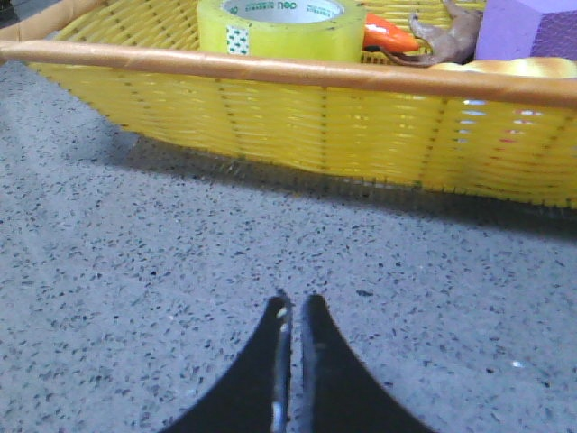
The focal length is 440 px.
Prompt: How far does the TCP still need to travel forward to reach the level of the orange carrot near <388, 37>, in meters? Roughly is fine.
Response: 0.26

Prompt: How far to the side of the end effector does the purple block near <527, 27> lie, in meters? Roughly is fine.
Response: 0.15 right

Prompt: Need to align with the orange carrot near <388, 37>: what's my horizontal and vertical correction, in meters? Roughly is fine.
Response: 0.08 right; 0.07 up

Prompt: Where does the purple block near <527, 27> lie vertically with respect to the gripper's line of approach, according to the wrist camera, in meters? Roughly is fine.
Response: 0.08 up

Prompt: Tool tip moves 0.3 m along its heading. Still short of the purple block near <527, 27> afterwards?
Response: No

